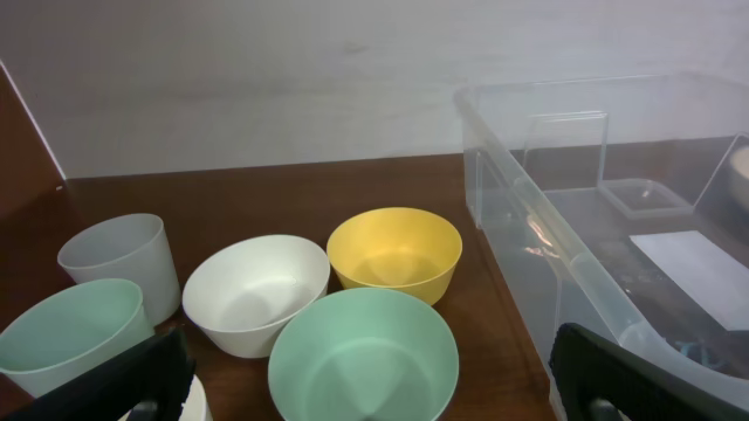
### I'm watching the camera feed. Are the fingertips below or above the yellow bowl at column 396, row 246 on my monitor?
below

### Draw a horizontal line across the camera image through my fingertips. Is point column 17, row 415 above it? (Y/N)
N

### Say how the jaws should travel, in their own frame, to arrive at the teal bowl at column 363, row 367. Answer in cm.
1 cm to the left, 15 cm down, 13 cm forward

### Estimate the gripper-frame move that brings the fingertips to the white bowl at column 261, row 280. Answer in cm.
11 cm to the left, 15 cm down, 23 cm forward

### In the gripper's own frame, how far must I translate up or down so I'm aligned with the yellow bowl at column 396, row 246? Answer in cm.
14 cm down

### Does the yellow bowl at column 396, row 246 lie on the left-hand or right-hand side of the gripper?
right

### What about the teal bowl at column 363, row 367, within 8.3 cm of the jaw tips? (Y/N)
N

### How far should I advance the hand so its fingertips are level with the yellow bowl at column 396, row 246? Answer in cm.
27 cm

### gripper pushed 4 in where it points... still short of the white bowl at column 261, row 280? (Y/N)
Y

